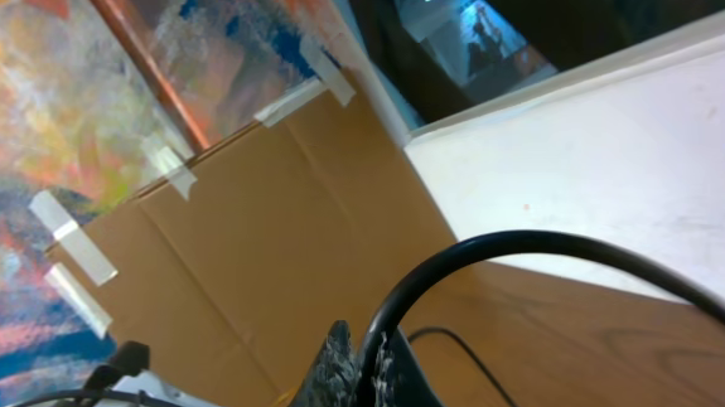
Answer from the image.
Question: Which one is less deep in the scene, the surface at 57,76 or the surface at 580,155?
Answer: The surface at 580,155 is closest.

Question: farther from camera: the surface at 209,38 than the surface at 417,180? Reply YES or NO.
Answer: NO

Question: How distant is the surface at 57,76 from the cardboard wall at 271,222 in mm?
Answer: roughly 557 millimeters

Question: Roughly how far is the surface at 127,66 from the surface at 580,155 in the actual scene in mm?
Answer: Straight line: 934 millimeters.

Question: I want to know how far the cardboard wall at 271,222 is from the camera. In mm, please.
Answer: It's 991 millimeters away.

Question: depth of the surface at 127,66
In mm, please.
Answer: I'd say 908 millimeters.

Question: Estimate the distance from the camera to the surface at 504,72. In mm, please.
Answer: Its depth is about 836 millimeters.

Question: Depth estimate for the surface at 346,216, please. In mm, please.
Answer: It's about 1047 millimeters away.

